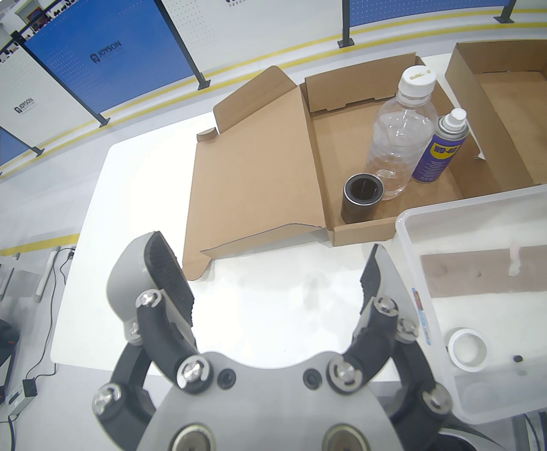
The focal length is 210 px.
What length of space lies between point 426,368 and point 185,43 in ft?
9.031

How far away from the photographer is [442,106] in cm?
30.5

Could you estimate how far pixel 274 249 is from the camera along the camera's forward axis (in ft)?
1.140

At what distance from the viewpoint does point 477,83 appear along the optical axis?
28.7 cm

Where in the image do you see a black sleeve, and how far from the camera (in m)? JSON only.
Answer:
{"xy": [361, 202], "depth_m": 0.260}

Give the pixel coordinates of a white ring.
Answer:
(468, 349)

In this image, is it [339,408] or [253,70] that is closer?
[339,408]

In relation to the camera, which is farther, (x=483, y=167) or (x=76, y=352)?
(x=76, y=352)

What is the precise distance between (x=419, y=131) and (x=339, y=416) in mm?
258

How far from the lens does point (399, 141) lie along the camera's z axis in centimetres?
21.5

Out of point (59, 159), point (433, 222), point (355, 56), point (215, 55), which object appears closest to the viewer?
point (433, 222)

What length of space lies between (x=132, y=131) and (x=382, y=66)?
2.755 meters

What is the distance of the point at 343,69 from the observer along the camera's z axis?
0.362 meters

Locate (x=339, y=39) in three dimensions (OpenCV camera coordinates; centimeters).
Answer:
(67.6, -188.9, 186.3)

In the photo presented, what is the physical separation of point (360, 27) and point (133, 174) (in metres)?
2.484

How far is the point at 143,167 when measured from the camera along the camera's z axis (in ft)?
1.739

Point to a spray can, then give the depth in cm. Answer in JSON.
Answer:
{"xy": [439, 153], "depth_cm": 25.8}

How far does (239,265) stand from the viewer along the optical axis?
353mm

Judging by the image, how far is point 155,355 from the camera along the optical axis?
0.222ft

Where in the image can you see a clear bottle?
[401,141]

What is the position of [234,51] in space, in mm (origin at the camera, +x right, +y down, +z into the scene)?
(-348, -1836, 1955)
